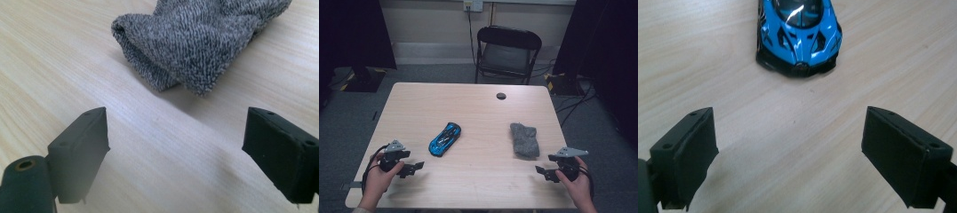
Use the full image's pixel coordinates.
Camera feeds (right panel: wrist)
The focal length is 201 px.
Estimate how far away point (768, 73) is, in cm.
16.1
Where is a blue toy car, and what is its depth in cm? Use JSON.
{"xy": [798, 32], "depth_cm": 15.6}
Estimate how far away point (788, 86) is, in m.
0.159
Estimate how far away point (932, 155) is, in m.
0.062
